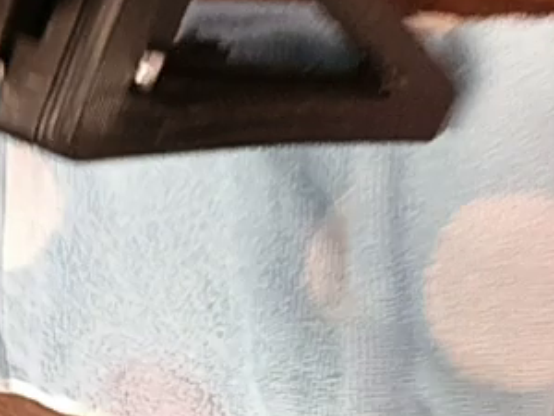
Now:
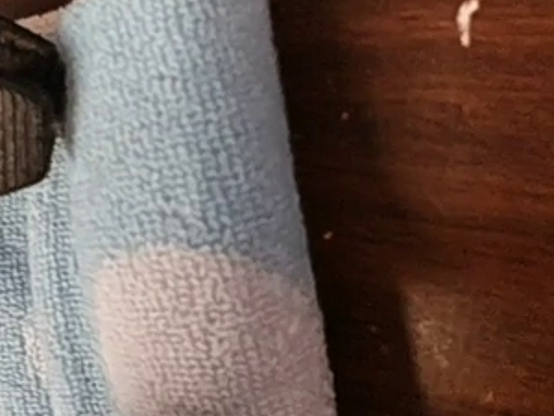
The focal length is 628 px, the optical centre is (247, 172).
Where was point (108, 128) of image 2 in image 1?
[477, 110]
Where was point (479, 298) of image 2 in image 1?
out of view
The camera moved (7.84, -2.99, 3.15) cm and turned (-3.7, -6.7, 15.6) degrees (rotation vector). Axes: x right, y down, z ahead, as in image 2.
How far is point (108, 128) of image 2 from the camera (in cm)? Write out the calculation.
Same point in image 1: (477, 110)
Lens distortion: too large to triangulate
Depth ~ 9.0 cm
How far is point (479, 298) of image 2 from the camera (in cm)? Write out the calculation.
Same point in image 1: out of view, so can't triangulate
Depth ~ 8.7 cm
